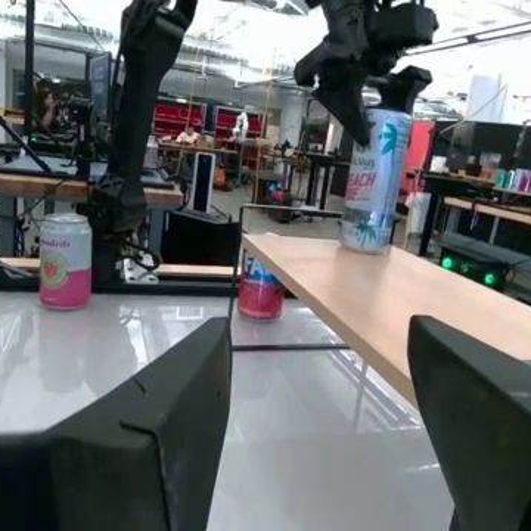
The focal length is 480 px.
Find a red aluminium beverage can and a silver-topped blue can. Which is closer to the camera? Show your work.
Red aluminium beverage can: pixel (261, 294), depth ≈ 68.0 cm
Silver-topped blue can: pixel (376, 171), depth ≈ 51.1 cm
Depths: 51.1 < 68.0
Answer: silver-topped blue can
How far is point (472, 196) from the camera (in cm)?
373.6
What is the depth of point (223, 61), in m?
4.33
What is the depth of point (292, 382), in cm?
53.2
